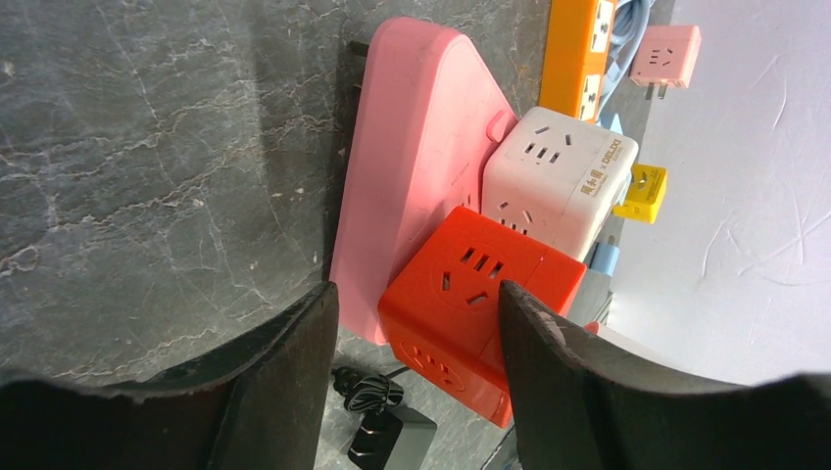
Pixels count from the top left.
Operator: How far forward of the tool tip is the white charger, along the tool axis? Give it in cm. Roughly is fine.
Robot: Only counting the approach direction, the white charger is forward of the fingertip plane by 7 centimeters.
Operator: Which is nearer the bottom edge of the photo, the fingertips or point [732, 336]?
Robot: Point [732, 336] is nearer the bottom of the photo than the fingertips.
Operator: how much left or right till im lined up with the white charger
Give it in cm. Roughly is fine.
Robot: To line the gripper up with the white charger, it needs to move 7 centimeters right.
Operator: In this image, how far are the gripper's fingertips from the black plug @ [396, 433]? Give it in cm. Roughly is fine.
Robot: The gap from the gripper tips to the black plug @ [396, 433] is around 13 centimeters.
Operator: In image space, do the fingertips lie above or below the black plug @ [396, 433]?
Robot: The fingertips appear above the black plug @ [396, 433] in the camera image.
